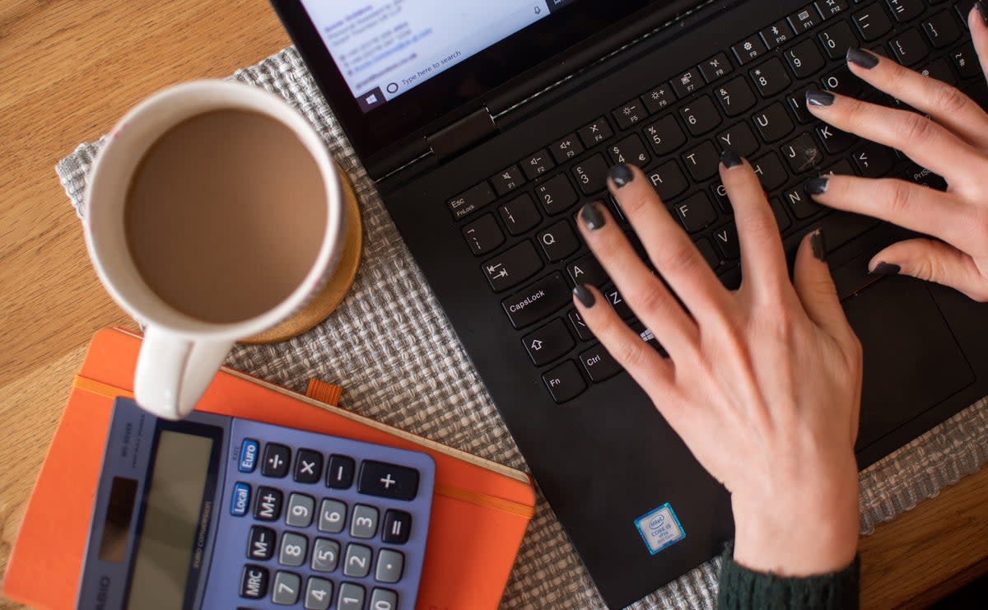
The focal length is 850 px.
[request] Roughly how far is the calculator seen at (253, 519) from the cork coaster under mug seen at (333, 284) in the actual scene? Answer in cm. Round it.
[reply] About 11 cm.
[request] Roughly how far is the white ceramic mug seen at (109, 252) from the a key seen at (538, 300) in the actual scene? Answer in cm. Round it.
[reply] About 17 cm.
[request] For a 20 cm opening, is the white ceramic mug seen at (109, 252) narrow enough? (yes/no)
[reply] Yes.
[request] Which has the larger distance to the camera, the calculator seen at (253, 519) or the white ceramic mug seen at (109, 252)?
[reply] The calculator.
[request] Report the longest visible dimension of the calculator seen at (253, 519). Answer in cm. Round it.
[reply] About 15 cm.
